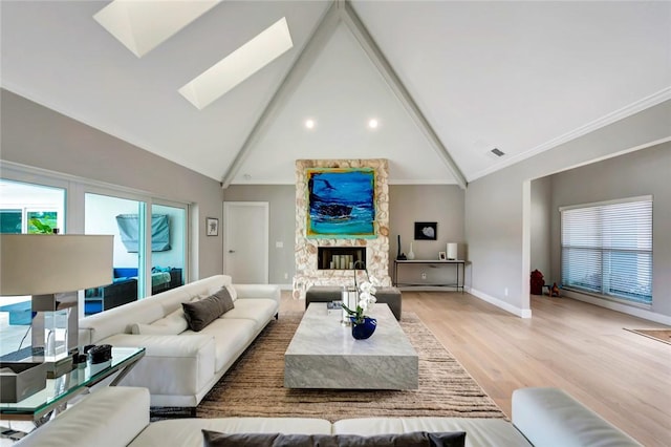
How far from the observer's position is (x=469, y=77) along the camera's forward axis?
3.70m

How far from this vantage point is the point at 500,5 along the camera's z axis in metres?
2.75

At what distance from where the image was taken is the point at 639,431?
203cm

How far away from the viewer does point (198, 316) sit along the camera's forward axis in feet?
9.37

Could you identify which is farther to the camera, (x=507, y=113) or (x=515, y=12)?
(x=507, y=113)

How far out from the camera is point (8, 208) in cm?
244

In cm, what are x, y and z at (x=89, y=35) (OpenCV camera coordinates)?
(-202, -155, 235)

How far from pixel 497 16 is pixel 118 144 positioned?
4377 millimetres

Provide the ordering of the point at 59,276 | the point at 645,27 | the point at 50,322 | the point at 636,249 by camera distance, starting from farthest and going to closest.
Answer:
the point at 636,249 → the point at 645,27 → the point at 50,322 → the point at 59,276

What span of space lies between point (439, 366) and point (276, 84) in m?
4.47

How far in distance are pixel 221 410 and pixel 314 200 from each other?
4518 mm

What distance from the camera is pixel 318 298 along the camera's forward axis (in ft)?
14.5

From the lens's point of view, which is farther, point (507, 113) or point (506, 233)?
point (506, 233)

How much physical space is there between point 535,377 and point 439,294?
361 centimetres

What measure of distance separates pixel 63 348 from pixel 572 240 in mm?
8111

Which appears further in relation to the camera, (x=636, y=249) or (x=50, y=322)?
(x=636, y=249)

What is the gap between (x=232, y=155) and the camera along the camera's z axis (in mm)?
5824

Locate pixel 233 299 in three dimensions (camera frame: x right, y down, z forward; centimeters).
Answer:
(-137, 102, 383)

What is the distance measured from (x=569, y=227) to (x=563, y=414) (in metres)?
6.64

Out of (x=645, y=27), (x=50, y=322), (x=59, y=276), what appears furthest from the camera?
(x=645, y=27)

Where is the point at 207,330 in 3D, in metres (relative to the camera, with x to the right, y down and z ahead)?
(-1.28, 1.06, 2.85)

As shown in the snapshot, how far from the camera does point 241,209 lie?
22.7 ft

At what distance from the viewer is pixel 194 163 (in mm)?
5109
